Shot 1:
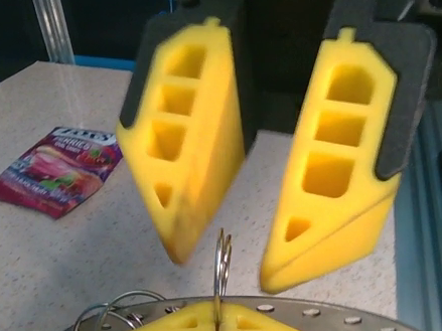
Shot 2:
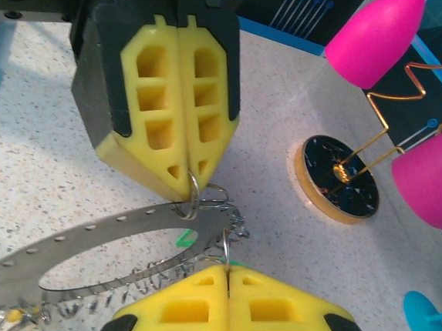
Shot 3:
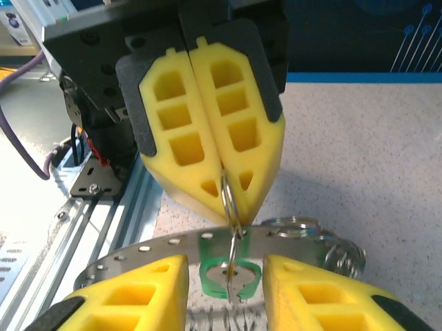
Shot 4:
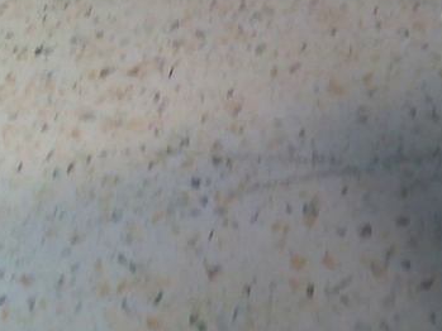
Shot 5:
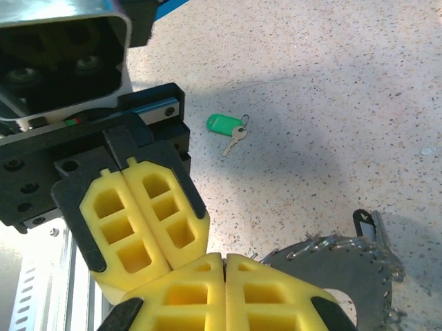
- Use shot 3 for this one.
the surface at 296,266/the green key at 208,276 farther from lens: the green key at 208,276
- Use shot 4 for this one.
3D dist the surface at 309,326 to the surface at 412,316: 2 cm
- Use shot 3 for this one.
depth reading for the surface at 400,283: 28 cm
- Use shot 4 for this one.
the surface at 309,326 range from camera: 10 cm
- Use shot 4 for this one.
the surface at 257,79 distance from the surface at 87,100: 5 cm
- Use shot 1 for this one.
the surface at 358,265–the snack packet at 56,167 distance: 35 cm
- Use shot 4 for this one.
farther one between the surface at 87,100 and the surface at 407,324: the surface at 87,100
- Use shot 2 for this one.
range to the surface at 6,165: 28 cm
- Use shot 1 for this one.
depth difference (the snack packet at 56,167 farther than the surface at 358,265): 10 cm
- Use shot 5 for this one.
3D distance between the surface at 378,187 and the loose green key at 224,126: 17 cm
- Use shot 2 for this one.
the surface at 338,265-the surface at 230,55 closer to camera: the surface at 230,55
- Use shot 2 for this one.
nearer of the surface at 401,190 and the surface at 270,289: the surface at 270,289
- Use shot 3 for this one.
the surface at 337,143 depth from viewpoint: 44 cm
